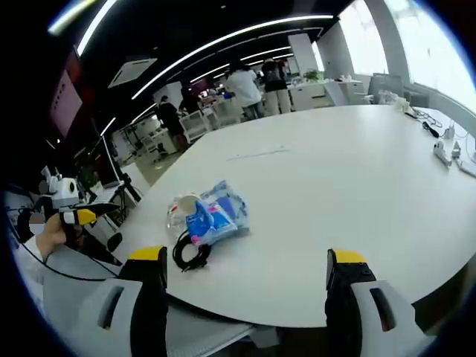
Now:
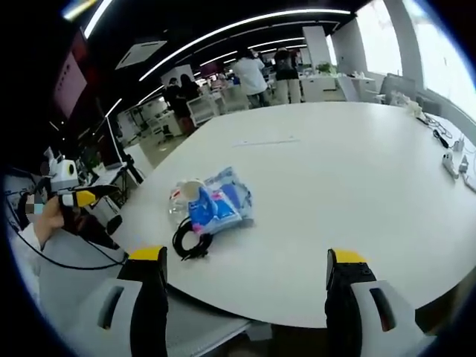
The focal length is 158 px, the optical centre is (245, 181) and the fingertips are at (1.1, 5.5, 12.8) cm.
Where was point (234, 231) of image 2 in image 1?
[230, 240]
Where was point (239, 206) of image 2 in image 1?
[234, 216]
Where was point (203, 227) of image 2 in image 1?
[201, 239]
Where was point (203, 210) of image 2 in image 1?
[200, 223]
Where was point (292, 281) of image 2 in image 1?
[290, 285]
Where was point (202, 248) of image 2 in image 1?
[201, 258]
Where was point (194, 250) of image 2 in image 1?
[193, 261]
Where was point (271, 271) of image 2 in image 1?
[269, 276]
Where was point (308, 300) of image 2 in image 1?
[306, 303]
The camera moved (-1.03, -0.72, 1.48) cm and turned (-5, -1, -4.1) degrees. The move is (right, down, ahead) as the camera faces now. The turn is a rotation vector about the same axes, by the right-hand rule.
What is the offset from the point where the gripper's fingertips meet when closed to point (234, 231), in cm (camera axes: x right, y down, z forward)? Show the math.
Same point in image 1: (230, 240)
Lens distortion: small
Corrected for the turn = (230, 240) rotated by (5, 1, 4.1) degrees = (230, 224)
Parallax in y = 224 - 231 = -7 px, too small to triangulate
Depth by eye ~ 33.7 cm
Right of the camera ~ -2.5 cm
Down from the camera ~ 11.0 cm
From the fingertips = (right, down, depth) - fingertips = (-2.5, 11.0, 33.7) - (1.1, 5.5, 12.8) = (-3.6, 5.5, 20.9) cm
If I closed now, would that point be between the fingertips? no
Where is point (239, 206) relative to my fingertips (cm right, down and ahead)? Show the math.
Same point in image 1: (234, 216)
Lens distortion: small
Corrected for the turn = (234, 216) rotated by (5, 1, 4.1) degrees = (235, 201)
Parallax in y = 201 - 206 = -5 px, too small to triangulate
Depth by eye ~ 38.2 cm
Right of the camera ~ -1.6 cm
Down from the camera ~ 6.1 cm
From the fingertips = (right, down, depth) - fingertips = (-1.6, 6.1, 38.2) - (1.1, 5.5, 12.8) = (-2.7, 0.6, 25.4) cm
If I closed now, would that point be between the fingertips? no
